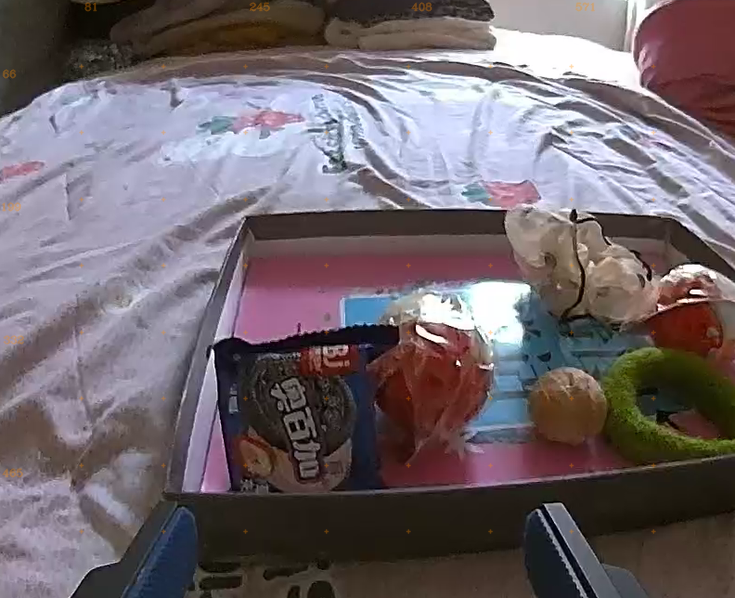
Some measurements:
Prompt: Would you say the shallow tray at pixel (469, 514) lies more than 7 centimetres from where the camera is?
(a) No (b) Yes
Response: (b) Yes

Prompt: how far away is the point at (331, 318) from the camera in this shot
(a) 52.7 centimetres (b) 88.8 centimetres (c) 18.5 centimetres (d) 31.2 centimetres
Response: (d) 31.2 centimetres

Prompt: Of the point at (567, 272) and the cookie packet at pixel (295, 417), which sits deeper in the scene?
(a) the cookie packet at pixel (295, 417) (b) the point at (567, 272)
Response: (b) the point at (567, 272)

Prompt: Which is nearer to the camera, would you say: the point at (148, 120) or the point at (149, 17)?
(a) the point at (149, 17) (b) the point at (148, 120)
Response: (b) the point at (148, 120)

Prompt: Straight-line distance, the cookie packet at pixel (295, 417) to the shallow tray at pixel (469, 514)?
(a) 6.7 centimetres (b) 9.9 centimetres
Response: (a) 6.7 centimetres

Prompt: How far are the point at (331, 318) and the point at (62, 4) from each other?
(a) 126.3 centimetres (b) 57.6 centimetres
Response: (a) 126.3 centimetres

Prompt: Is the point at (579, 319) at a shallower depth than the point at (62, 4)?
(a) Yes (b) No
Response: (a) Yes

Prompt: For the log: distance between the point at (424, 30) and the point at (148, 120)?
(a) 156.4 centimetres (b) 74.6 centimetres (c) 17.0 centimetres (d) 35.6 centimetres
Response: (b) 74.6 centimetres

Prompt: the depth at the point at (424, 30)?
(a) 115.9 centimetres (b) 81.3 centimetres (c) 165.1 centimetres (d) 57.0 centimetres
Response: (a) 115.9 centimetres

